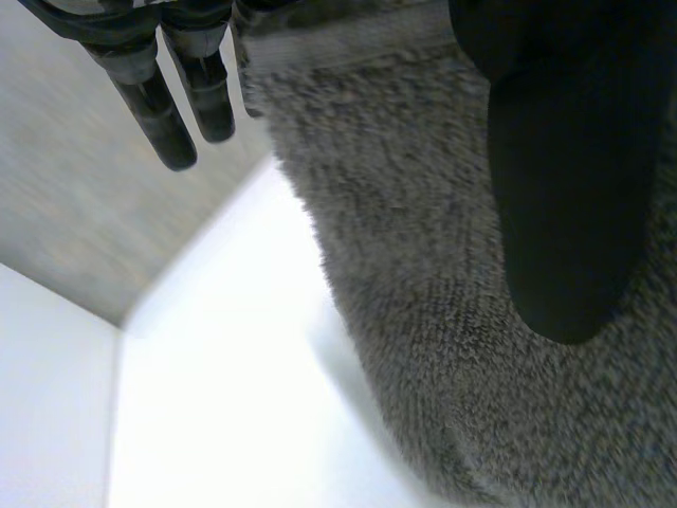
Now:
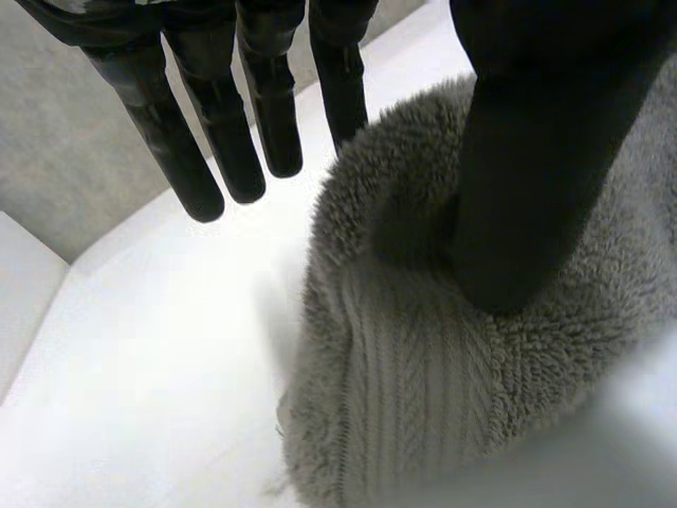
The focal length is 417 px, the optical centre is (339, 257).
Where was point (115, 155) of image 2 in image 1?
[142, 220]
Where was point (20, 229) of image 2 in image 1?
[71, 304]
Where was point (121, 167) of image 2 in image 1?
[148, 230]
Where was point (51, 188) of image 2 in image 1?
[90, 262]
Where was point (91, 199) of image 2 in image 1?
[127, 264]
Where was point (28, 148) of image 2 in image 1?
[65, 231]
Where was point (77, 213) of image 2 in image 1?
[117, 279]
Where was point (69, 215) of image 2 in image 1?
[110, 283]
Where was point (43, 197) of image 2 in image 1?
[85, 271]
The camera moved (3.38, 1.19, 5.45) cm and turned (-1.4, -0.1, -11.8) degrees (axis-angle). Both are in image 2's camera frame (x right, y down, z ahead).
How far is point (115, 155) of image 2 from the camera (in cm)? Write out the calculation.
Same point in image 1: (142, 220)
Lens distortion: small
Without the rotation = (142, 220) rotated by (1.4, 0.1, 11.8) degrees = (155, 170)
Shift in x = 155 − 115 = 40 px
Pixels from centre = 155 − 339 = -184 px
Depth = (focal length × move right − pixels from centre × move ahead) ÷ shift = (417 × 3.38 − (-184) × 5.45) ÷ 40 = (1409.46 − (-1002.8)) ÷ 40 = 2412.26 ÷ 40 = 60.3 cm
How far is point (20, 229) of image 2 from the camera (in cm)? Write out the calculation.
Same point in image 1: (71, 304)
Lens distortion: small
Without the rotation = (71, 304) rotated by (1.4, 0.1, 11.8) degrees = (69, 238)
Shift in x = 69 − 20 = 49 px
Pixels from centre = 69 − 339 = -270 px
Depth = (focal length × move right − pixels from centre × move ahead) ÷ shift = (417 × 3.38 − (-270) × 5.45) ÷ 49 = (1409.46 − (-1471.5)) ÷ 49 = 2880.96 ÷ 49 = 58.8 cm
